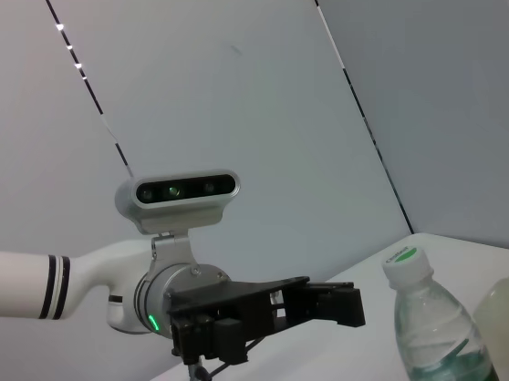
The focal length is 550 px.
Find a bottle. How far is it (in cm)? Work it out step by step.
Position in the image: (434, 325)
Edges: (395, 334), (464, 308)
Size in pixels = sqrt((464 - 395)^2 + (334 - 308)^2) = 74 px
Physical size ≈ 5.2 cm
Depth = focal length * physical size / size in pixels = 550 * 5.2 / 74 = 38.6 cm
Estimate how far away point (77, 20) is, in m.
0.804
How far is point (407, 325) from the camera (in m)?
0.388
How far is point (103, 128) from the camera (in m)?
0.818
